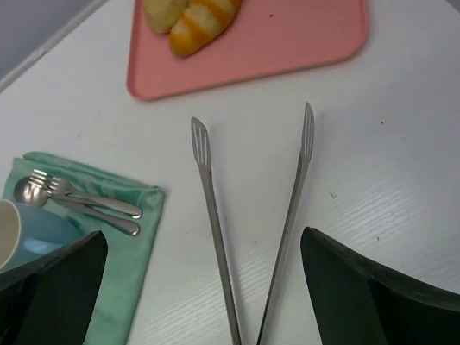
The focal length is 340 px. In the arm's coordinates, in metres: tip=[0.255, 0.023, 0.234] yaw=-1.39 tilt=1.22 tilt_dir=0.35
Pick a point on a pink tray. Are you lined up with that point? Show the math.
Pink tray: at (288, 28)
Spot straight below the gripper: (300, 273)
Gap right in the image ~ 0.013 m, after correcting for the viewing angle (in raw pixels, the point is left of the landing spot)
Gap up in the image ~ 0.278 m
Image right, in the arm's axes = (cos(yaw), sin(yaw)) = (cos(-1.39), sin(-1.39)) = (0.180, -0.984)
Image up, in the arm's axes = (-sin(yaw), cos(yaw)) = (0.984, 0.180)
Move = gap right * image right + gap up * image up = 0.013 * (0.180, -0.984) + 0.278 * (0.984, 0.180) = (0.276, 0.037) m
Goal = tip + move = (0.255, 0.023) + (0.276, 0.037) = (0.531, 0.060) m
Length of the move = sqrt(0.276**2 + 0.037**2) = 0.278 m
Lined up (within 0.02 m)? 0.278 >= 0.02, so no
